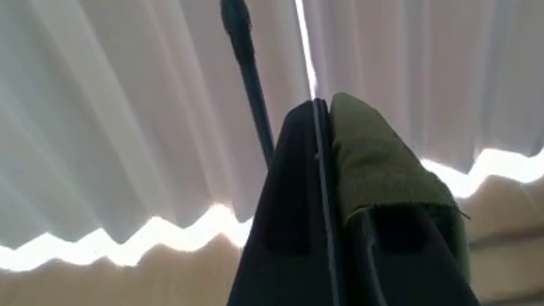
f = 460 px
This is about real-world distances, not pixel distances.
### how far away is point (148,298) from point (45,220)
Approximately 351 mm

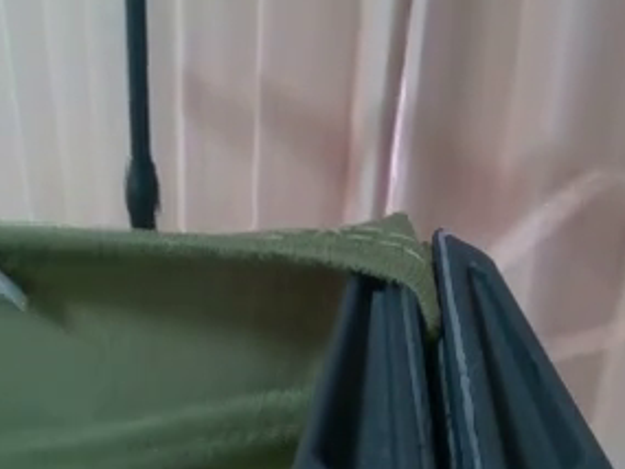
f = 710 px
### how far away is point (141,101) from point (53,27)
Approximately 190 mm

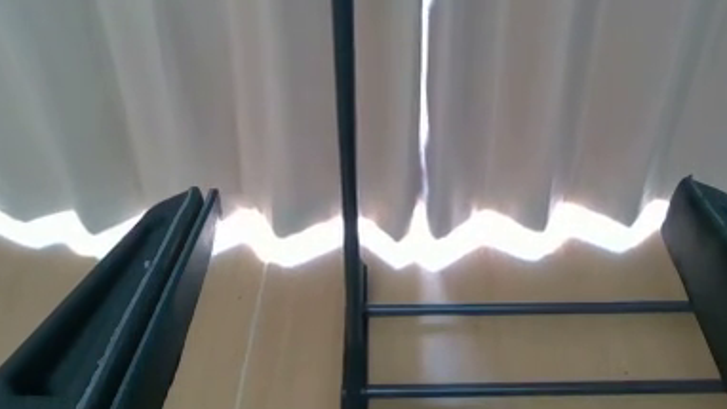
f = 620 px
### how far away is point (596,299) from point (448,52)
Approximately 489 mm

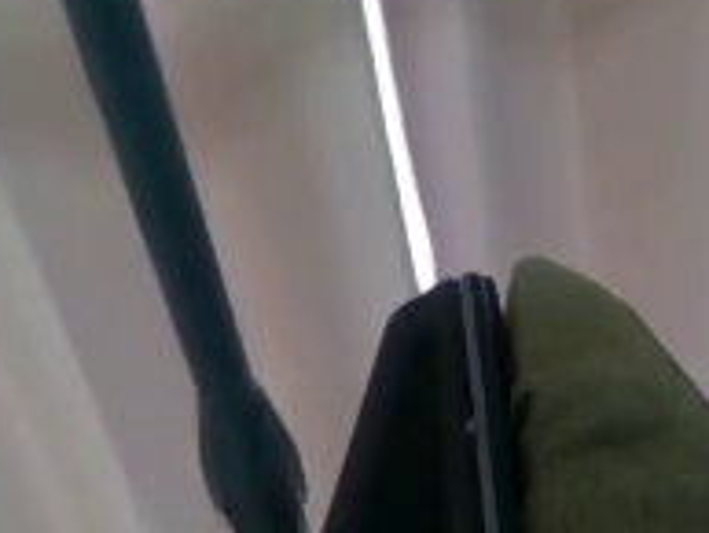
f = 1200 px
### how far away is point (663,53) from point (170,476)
Approximately 417 mm

